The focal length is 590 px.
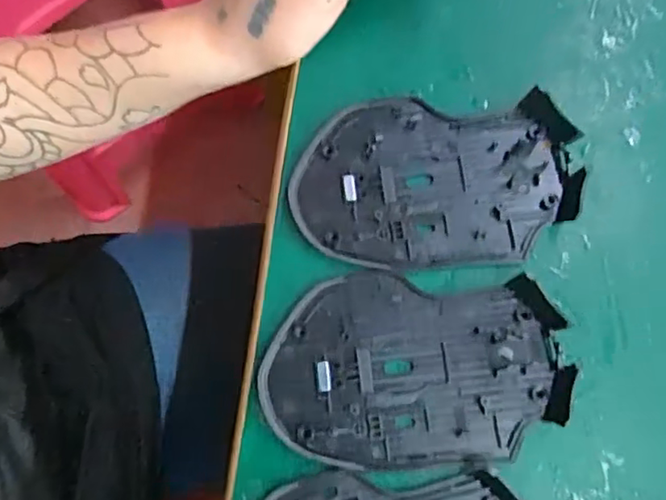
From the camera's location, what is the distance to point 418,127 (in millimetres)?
256

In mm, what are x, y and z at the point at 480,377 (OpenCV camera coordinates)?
(57, 50, 231)

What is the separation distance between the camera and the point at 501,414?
0.23m

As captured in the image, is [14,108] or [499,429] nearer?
[499,429]

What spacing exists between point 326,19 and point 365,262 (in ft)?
0.33

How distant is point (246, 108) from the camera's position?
32.90 inches

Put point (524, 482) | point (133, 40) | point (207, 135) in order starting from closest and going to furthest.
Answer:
point (524, 482) → point (133, 40) → point (207, 135)

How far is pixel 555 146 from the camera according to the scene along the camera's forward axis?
24.8cm

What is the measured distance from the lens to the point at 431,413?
22.8 cm

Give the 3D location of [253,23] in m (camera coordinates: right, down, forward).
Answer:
(-0.034, -0.096, 0.251)

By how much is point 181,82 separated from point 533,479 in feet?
0.75

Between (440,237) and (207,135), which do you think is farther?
(207,135)

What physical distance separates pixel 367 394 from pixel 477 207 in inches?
3.52

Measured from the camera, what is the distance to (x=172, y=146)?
2.883 feet

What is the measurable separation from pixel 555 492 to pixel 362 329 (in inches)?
3.66

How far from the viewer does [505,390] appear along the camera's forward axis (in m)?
0.23

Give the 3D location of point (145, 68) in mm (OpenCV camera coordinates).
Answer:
(-87, -85, 276)

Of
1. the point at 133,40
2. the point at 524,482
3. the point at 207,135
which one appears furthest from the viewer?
the point at 207,135

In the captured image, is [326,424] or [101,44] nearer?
[326,424]

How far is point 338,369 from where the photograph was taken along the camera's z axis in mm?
233

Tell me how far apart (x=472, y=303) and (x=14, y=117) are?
0.24 metres

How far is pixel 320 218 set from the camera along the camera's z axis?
24.6 centimetres

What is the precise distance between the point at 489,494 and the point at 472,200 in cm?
11.5
